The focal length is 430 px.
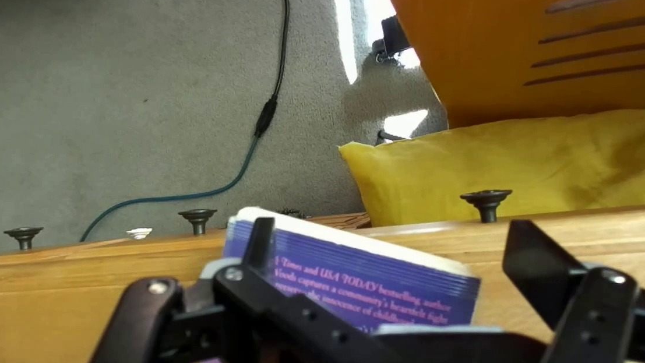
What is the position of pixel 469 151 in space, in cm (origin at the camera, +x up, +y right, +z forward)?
(3.1, 15.5, 46.0)

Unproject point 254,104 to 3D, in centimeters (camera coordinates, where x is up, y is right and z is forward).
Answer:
(18.6, -16.3, 102.3)

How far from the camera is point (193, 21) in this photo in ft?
3.522

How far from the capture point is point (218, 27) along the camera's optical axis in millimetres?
1056

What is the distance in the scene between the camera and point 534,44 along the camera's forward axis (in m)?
0.334

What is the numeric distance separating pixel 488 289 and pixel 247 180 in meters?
0.877

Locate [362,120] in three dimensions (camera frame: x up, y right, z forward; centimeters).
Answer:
(13.5, 8.9, 96.1)

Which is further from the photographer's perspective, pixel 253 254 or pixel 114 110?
pixel 114 110

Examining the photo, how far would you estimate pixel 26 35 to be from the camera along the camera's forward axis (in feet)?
4.003

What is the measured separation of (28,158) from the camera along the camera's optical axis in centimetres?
121.2

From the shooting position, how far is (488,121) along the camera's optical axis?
48.9 cm

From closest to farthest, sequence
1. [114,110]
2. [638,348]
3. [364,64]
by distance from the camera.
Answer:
[638,348]
[364,64]
[114,110]

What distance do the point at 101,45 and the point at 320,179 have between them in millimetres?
719

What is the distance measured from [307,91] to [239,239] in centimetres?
85.0

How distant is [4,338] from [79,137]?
1.051 meters

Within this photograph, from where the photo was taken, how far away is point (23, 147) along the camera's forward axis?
1.219m

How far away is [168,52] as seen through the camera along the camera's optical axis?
109.0 centimetres

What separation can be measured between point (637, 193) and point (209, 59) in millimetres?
928

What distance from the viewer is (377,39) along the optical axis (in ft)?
2.985

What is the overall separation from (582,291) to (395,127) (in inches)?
33.74

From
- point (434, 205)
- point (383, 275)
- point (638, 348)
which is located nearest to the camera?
point (638, 348)

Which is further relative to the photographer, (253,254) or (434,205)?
(434,205)
